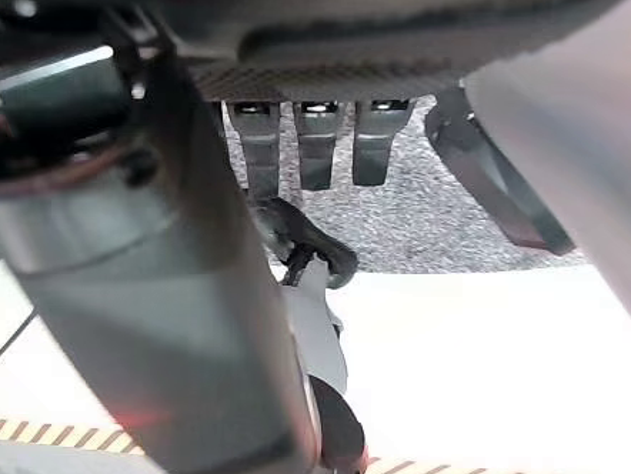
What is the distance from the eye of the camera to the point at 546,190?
0.166m

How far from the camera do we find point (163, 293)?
0.062 m

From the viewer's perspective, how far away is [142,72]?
0.058 meters

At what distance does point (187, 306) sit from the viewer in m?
0.064

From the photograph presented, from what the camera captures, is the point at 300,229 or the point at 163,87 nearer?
the point at 163,87

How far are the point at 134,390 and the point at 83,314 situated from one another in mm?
17

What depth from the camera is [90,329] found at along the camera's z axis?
0.062m

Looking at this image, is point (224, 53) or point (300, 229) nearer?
point (224, 53)

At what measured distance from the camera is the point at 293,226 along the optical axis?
2.101ft

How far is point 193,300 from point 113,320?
0.039 feet

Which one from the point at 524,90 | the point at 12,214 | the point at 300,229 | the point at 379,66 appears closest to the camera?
the point at 12,214

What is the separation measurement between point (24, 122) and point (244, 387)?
0.177 feet

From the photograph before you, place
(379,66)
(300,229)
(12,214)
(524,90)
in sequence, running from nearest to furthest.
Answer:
(12,214) < (379,66) < (524,90) < (300,229)

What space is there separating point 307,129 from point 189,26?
82mm

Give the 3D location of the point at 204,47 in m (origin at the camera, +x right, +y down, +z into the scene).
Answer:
(-0.017, -0.028, 0.062)

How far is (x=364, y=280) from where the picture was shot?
0.717 m

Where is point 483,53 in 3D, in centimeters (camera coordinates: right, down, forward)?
(2.3, -2.6, 6.2)

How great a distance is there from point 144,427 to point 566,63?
18.3 cm

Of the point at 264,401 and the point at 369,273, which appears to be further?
the point at 369,273

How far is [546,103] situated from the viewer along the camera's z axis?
0.165 metres

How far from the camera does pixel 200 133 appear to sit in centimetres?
6.7

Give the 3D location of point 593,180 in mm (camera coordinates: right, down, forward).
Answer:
(88, -18, 147)
